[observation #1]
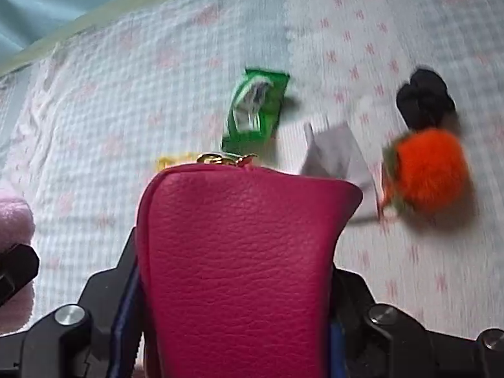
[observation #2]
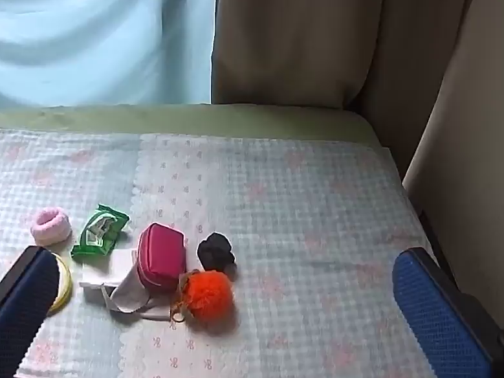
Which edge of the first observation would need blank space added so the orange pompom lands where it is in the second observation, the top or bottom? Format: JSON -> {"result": "top"}
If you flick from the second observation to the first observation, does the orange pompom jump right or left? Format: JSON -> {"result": "right"}
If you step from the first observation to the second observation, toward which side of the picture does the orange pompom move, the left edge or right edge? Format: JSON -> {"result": "left edge"}
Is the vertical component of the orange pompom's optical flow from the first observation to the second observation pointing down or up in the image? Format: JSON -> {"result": "down"}
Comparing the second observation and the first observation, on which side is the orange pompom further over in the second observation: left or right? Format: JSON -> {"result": "left"}
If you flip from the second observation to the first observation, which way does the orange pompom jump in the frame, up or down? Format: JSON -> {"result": "up"}
